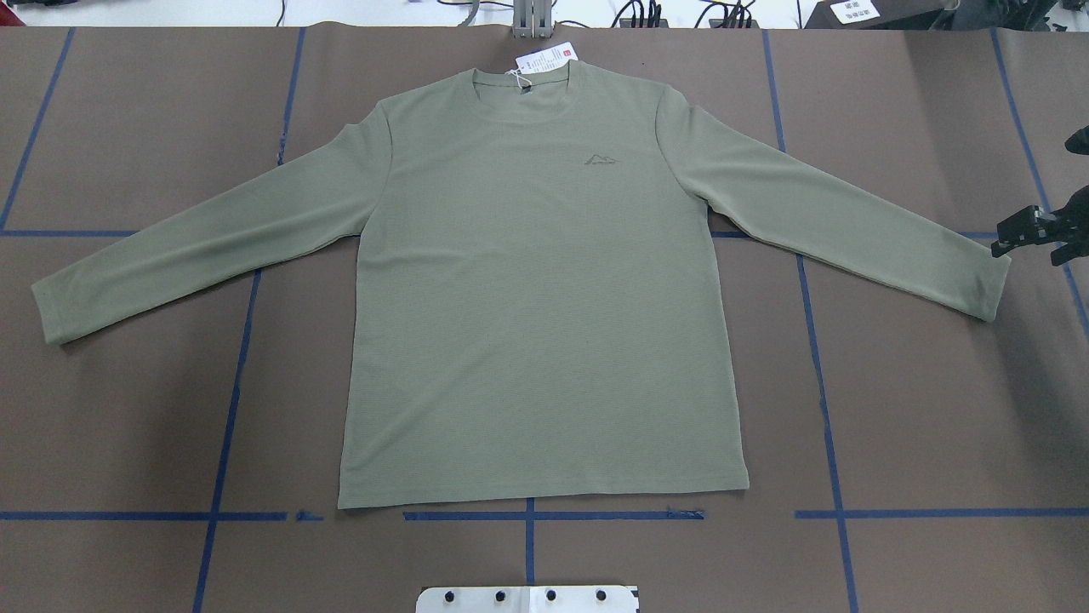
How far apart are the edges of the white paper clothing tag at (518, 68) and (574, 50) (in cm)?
10.3
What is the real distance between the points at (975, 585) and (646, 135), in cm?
75.6
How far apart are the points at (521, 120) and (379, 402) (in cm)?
49.8
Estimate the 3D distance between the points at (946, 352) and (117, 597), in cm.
112.2
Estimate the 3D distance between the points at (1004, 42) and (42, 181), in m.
1.601
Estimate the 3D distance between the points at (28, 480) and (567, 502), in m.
0.690
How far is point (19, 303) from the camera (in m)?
0.851
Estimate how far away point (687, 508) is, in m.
0.763
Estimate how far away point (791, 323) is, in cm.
85.5
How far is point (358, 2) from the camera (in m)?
1.205
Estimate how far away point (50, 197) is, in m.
0.904
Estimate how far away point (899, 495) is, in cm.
77.2
